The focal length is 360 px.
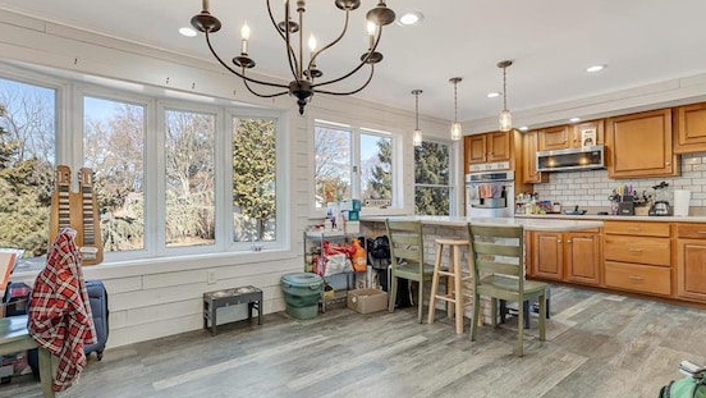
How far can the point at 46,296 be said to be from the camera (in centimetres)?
179

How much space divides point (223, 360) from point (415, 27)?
9.33 feet

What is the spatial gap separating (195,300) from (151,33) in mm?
2230

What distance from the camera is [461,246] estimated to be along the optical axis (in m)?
3.29

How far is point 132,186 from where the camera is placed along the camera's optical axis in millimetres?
3162

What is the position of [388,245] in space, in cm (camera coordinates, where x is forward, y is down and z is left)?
(414, 53, -40)

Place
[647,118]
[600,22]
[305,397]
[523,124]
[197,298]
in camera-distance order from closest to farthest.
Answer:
1. [305,397]
2. [600,22]
3. [197,298]
4. [647,118]
5. [523,124]

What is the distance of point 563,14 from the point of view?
262cm

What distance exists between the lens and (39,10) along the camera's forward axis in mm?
2515

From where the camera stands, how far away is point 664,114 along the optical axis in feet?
13.7

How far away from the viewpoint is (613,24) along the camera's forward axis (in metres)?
2.78

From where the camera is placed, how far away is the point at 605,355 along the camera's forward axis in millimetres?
2630

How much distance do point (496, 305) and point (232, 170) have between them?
283 cm

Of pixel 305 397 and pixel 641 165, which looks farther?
pixel 641 165

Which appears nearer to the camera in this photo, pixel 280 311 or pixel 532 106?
pixel 280 311

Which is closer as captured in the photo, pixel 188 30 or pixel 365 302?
pixel 188 30

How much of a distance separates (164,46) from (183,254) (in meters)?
1.81

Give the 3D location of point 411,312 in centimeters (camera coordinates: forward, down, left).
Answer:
(368, 116, -59)

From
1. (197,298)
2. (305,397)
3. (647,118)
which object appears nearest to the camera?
(305,397)

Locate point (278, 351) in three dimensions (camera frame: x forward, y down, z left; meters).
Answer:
(2.74, 1.16, 0.57)

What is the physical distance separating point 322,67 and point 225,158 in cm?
131

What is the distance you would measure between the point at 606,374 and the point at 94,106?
427 centimetres

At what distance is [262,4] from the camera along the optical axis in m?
2.46
